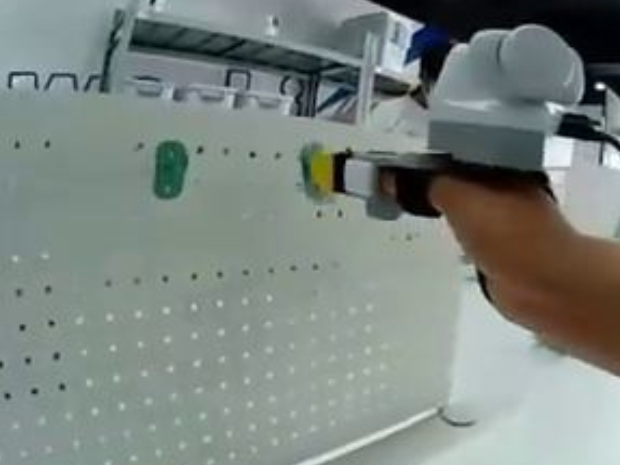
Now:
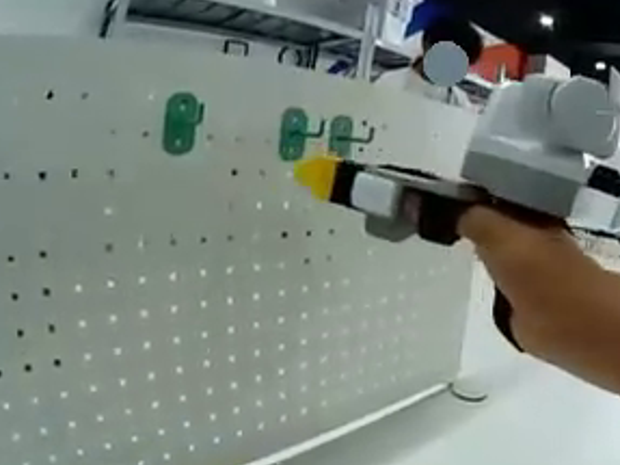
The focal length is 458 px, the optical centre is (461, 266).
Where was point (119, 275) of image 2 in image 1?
[118, 309]
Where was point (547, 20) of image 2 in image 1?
hidden
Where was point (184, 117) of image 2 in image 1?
[173, 164]
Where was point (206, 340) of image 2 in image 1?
[198, 369]
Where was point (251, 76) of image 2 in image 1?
[238, 124]
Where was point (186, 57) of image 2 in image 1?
[174, 108]
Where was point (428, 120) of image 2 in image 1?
hidden
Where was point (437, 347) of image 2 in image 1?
[425, 372]
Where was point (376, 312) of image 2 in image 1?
[363, 341]
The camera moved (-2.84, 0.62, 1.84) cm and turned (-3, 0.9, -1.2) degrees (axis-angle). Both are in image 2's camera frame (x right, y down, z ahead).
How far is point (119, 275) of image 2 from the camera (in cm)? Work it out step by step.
Same point in image 1: (118, 309)
Lens distortion: too large to triangulate
Estimated depth: about 25.6 cm
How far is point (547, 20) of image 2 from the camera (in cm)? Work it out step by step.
Same point in image 1: hidden, so can't triangulate
Estimated depth: about 435.7 cm
